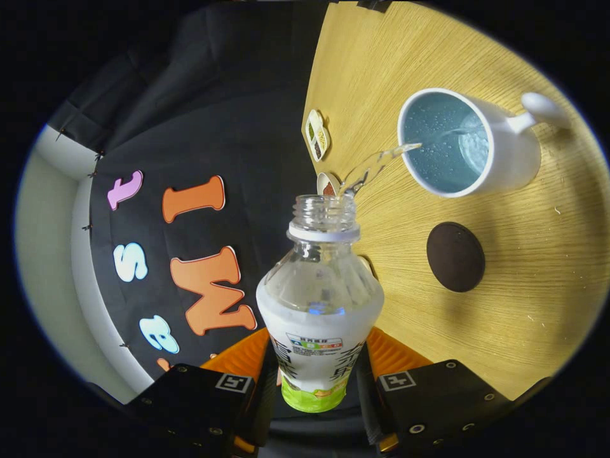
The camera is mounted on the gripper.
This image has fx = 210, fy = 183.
The image puts the bottle at (318, 299) at a depth of 79 mm.
Of the cup at (463, 143) and the coaster at (455, 256), the shallower in depth is the cup.
The coaster at (455, 256) and the bottle at (318, 299) are 250 mm apart.
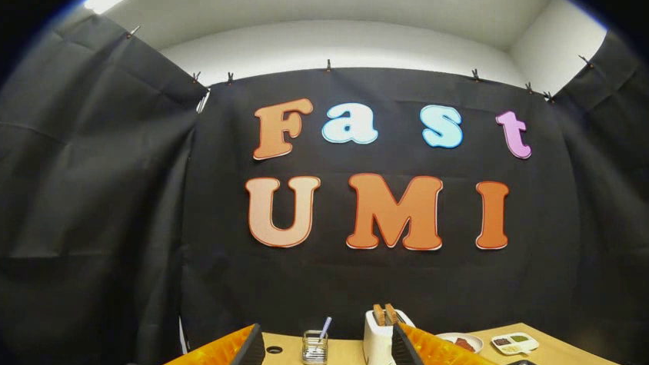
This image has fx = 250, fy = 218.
The image puts the spot at (387, 351) at a depth of 483 mm.
Of the spot at (211, 272) and the spot at (497, 74), the shallower in depth is the spot at (211, 272).
The spot at (204, 250) and the spot at (270, 293) are 348 mm apart.
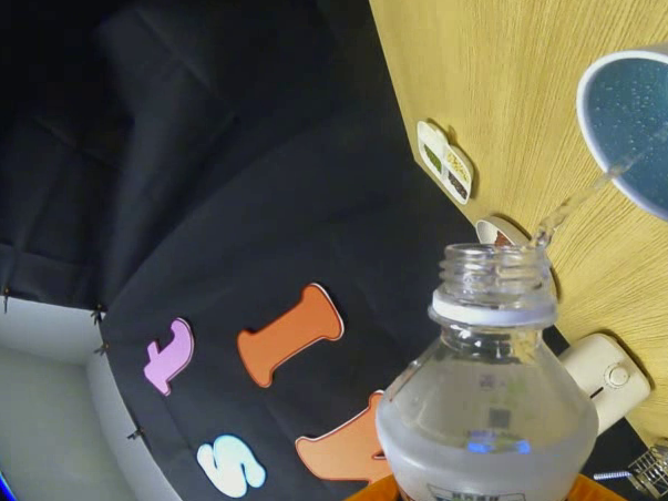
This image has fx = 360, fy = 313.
The image puts the spot at (259, 328) at a depth of 947 mm.
Of the spot at (281, 330) and the spot at (494, 348), the shallower in depth is the spot at (494, 348).
The spot at (623, 118) and the spot at (281, 330) are 889 mm apart.
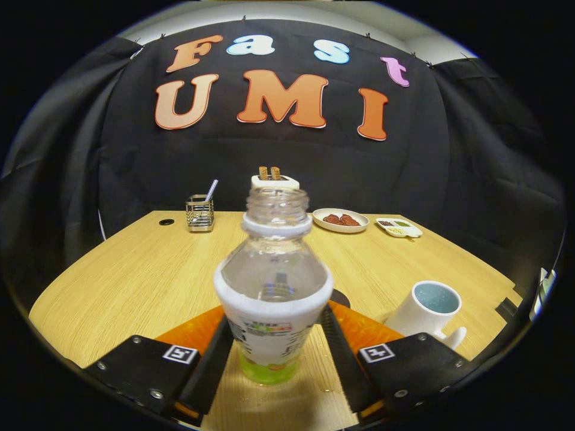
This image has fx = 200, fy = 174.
The image puts the wooden table at (132, 269) at a depth of 304 mm.
Of the dark round coaster at (340, 297) and the white cup at (427, 311), the shallower in depth is the white cup.
The small divided dish at (399, 227) and the wooden table at (132, 269) are 809 mm apart.
